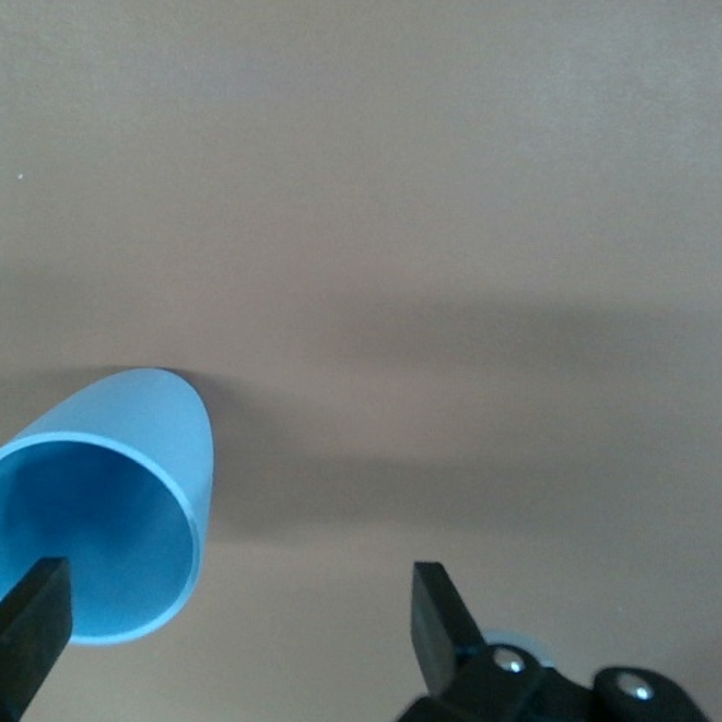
What is the distance that the fingertips are from the light-blue cup (cm)? Leave out the unit.
=> 12.0
